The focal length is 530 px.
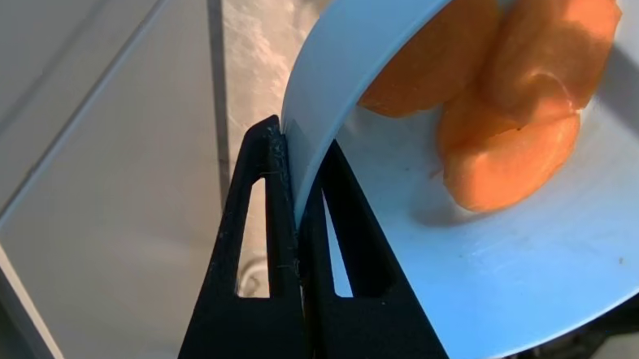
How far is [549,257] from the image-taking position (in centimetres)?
16.7

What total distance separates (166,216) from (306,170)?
1.285 feet

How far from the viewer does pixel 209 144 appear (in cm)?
57.7

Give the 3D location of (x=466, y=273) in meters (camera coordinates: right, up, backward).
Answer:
(0.044, -0.028, -0.170)

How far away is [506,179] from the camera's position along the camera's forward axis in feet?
0.52

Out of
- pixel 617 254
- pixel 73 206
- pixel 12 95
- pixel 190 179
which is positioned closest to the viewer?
pixel 617 254

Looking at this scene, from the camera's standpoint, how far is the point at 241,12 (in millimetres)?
601

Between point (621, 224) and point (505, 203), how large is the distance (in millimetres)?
30

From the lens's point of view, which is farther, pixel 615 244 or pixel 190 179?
pixel 190 179

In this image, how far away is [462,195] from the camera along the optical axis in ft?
0.52

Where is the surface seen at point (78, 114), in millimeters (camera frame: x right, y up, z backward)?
(-138, 37, -284)

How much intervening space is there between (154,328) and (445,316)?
385mm

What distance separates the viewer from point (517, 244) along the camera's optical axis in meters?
0.17

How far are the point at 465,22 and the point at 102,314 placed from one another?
0.32 metres

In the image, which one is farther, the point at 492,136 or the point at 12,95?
the point at 12,95

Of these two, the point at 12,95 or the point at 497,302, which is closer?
the point at 497,302

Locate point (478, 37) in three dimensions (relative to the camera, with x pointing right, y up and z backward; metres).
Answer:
(0.037, 0.034, -0.132)

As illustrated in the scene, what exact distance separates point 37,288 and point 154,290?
199 mm

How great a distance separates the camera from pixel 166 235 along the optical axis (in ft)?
1.55

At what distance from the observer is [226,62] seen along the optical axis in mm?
647

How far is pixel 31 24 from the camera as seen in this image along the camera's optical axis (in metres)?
0.23

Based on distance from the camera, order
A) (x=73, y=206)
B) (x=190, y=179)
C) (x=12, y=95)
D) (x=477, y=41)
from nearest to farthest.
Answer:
(x=477, y=41) → (x=12, y=95) → (x=73, y=206) → (x=190, y=179)

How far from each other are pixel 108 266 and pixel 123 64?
140 millimetres
